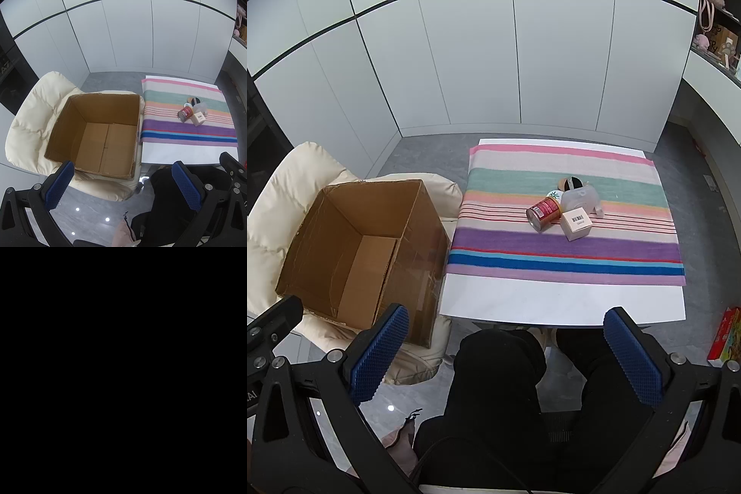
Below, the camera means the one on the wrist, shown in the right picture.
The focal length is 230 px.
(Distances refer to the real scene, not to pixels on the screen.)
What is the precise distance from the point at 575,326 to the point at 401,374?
354mm

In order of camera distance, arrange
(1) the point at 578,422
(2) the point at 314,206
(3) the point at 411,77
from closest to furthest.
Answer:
(1) the point at 578,422 < (2) the point at 314,206 < (3) the point at 411,77

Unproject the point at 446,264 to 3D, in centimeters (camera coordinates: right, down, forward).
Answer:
(-11.3, 4.2, 54.3)

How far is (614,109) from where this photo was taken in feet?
3.404

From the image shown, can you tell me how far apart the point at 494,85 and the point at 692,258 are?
1.408 metres

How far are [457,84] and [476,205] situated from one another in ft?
3.317

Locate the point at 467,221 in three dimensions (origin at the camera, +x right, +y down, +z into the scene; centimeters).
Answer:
(-6.3, -6.0, 55.0)

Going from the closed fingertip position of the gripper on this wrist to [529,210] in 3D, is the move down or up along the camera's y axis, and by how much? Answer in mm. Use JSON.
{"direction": "up", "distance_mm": 111}

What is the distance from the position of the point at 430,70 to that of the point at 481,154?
88.9 centimetres

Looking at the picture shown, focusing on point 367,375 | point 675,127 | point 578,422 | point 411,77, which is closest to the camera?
point 367,375

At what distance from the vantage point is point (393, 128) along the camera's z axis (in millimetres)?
1417

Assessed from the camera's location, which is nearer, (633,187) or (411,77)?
(633,187)

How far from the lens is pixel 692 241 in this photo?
90.0cm

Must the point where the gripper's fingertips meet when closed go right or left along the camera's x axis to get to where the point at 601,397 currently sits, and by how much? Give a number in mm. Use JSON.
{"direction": "right", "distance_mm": 174}

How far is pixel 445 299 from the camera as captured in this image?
1.562 ft

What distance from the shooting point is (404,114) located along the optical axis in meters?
1.354

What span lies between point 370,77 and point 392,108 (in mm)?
304

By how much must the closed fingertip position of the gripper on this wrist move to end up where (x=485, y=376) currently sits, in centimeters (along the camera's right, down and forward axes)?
(-2.2, 17.0, 19.7)

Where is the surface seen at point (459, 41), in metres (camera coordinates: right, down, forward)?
(-0.194, -1.057, 0.854)

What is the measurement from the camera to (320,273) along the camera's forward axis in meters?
0.466

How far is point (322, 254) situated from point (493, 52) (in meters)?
1.179

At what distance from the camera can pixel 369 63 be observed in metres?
0.955

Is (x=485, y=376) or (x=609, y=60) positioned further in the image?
(x=609, y=60)

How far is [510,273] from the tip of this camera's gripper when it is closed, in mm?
356

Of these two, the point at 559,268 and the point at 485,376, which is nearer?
the point at 485,376

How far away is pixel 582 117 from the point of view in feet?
3.791

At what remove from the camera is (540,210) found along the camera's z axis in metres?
0.484
